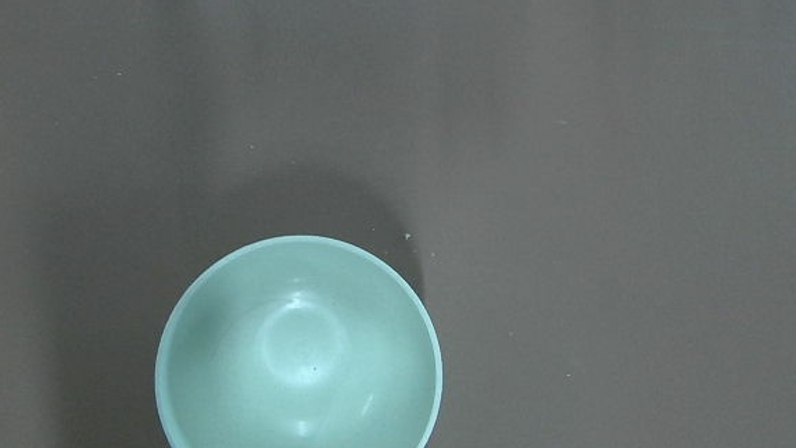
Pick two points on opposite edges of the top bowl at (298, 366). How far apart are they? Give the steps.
Actual size ≈ 13.5 cm
Edges: (156, 378), (441, 378)
Apparent size = 441 - 156 = 285 px
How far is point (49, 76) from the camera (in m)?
0.350
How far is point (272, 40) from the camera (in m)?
0.357
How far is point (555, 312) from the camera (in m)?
0.365
